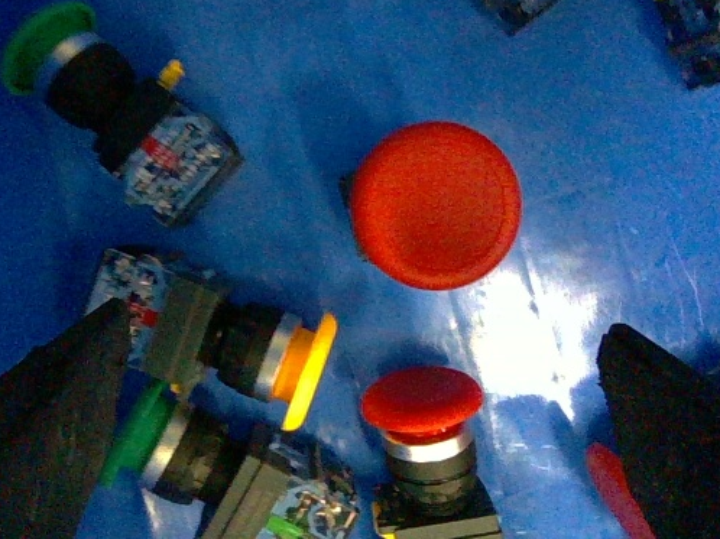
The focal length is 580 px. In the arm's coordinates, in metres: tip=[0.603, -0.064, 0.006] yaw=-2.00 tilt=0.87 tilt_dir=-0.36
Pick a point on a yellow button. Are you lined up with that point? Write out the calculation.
Yellow button: pixel (305, 370)
Where the gripper would land, going straight down: (353, 360)
Gap right in the image ≈ -0.014 m
Gap up in the image ≈ -0.005 m
Image right, in the arm's axes = (cos(yaw), sin(yaw)) = (cos(-2.00), sin(-2.00)) = (-0.416, -0.909)
Image up, in the arm's axes = (-sin(yaw), cos(yaw)) = (0.909, -0.416)
Move = gap right * image right + gap up * image up = -0.014 * (-0.416, -0.909) + (-0.005) * (0.909, -0.416) = (0.001, 0.015) m
Target = tip + move = (0.603, -0.064) + (0.001, 0.015) = (0.604, -0.049) m
Distance to move = sqrt(0.001^2 + 0.015^2) = 0.015 m
Lined up (within 0.02 m)? 0.015 < 0.02, so yes
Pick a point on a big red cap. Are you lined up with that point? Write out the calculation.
Big red cap: pixel (437, 205)
Where the gripper would land, going straight down: (353, 360)
Gap right in the image ≈ 0.017 m
Gap up in the image ≈ 0.027 m
Image right, in the arm's axes = (cos(yaw), sin(yaw)) = (cos(-2.00), sin(-2.00)) = (-0.416, -0.909)
Image up, in the arm's axes = (-sin(yaw), cos(yaw)) = (0.909, -0.416)
Move = gap right * image right + gap up * image up = 0.017 * (-0.416, -0.909) + 0.027 * (0.909, -0.416) = (0.017, -0.027) m
Target = tip + move = (0.603, -0.064) + (0.017, -0.027) = (0.620, -0.091) m
Distance to move = sqrt(0.017^2 + (-0.027)^2) = 0.032 m
Lined up (within 0.02 m)? 0.032 >= 0.02, so no
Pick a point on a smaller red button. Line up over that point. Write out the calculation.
Smaller red button: pixel (422, 400)
Where the gripper would land, going straight down: (353, 360)
Gap right in the image ≈ 0.020 m
Gap up in the image ≈ -0.013 m
Image right, in the arm's axes = (cos(yaw), sin(yaw)) = (cos(-2.00), sin(-2.00)) = (-0.416, -0.909)
Image up, in the arm's axes = (-sin(yaw), cos(yaw)) = (0.909, -0.416)
Move = gap right * image right + gap up * image up = 0.020 * (-0.416, -0.909) + (-0.013) * (0.909, -0.416) = (-0.020, -0.013) m
Target = tip + move = (0.603, -0.064) + (-0.020, -0.013) = (0.583, -0.077) m
Distance to move = sqrt((-0.020)^2 + (-0.013)^2) = 0.024 m
Lined up before moving (within 0.02 m)? 0.024 >= 0.02, so no
